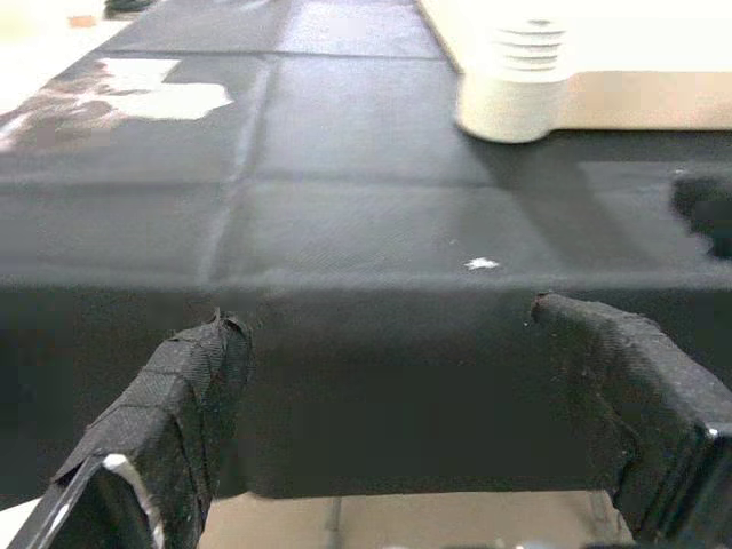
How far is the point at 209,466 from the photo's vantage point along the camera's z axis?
78 millimetres

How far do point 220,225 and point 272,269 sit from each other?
3.9 cm

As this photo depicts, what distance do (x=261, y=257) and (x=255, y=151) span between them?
3.67 inches

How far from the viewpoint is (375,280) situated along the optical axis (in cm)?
18.0

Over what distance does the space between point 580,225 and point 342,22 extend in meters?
0.368

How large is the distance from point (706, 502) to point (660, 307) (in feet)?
0.469

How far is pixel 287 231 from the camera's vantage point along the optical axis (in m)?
0.200

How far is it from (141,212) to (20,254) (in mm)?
48

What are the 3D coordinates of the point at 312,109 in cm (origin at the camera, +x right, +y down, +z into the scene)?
(-3.8, -10.9, 30.0)

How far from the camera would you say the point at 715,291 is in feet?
0.599

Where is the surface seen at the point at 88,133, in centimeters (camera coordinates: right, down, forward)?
(-16.1, -8.2, 26.0)

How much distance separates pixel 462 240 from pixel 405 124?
4.71 inches

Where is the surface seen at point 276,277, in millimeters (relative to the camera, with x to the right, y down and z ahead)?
(-37, 0, 180)

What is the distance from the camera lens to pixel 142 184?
0.223 meters

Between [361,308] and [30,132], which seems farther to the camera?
[30,132]

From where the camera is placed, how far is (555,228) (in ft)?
0.692

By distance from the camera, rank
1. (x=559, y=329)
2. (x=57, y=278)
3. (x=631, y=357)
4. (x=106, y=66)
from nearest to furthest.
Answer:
(x=631, y=357)
(x=559, y=329)
(x=57, y=278)
(x=106, y=66)

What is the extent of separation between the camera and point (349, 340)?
0.182 meters

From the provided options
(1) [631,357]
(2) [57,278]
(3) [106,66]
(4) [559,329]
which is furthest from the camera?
(3) [106,66]

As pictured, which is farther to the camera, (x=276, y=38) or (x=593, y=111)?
(x=276, y=38)

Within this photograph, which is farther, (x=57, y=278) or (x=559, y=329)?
(x=57, y=278)

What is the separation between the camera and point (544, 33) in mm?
235

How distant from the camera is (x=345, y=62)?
374 millimetres
